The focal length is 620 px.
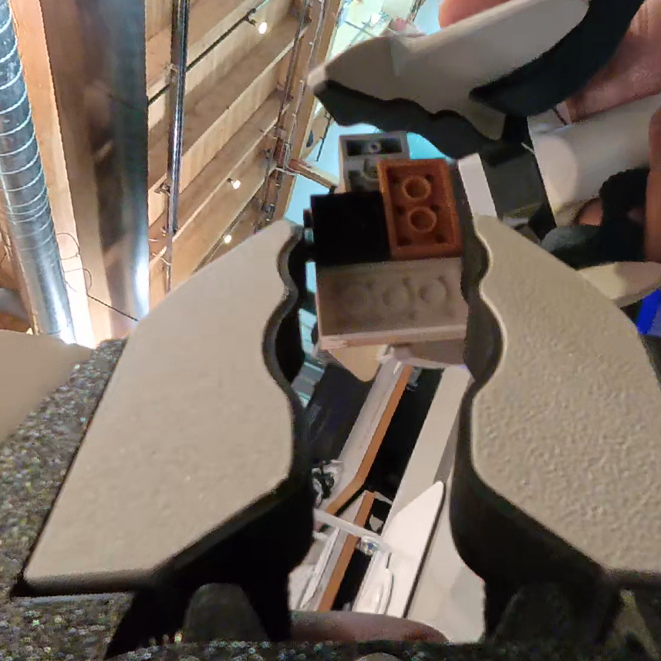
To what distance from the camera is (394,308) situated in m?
0.131

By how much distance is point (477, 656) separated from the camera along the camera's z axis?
0.178 feet

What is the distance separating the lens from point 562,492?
0.231 feet

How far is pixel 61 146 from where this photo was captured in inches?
136.60

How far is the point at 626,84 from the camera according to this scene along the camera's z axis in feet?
0.603

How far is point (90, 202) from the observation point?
12.983 ft

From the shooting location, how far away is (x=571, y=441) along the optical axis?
0.248 feet
